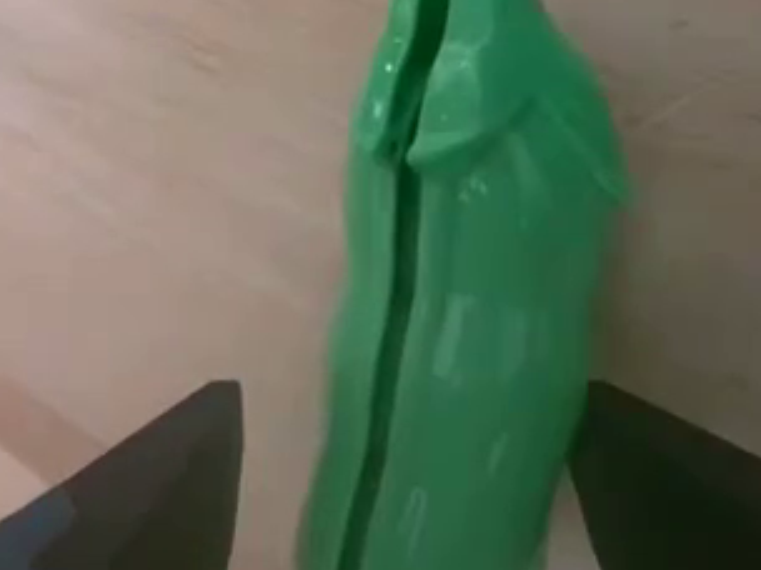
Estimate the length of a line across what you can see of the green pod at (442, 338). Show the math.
Actual size ≈ 3.0 cm
Edge pixels: (334, 324), (590, 358)
Size in the image = √((590 - 334)² + (358 - 324)²) = 258 px
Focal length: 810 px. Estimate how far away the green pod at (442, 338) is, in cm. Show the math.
Depth = focal length × actual size / size in the image = 810 × 3.0 / 258 = 9.4 cm
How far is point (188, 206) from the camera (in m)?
0.13
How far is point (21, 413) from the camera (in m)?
0.15
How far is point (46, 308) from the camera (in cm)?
14.4
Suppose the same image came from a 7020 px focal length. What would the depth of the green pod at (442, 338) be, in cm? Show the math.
Depth = focal length × actual size / size in the image = 7020 × 3.0 / 258 = 81.6 cm
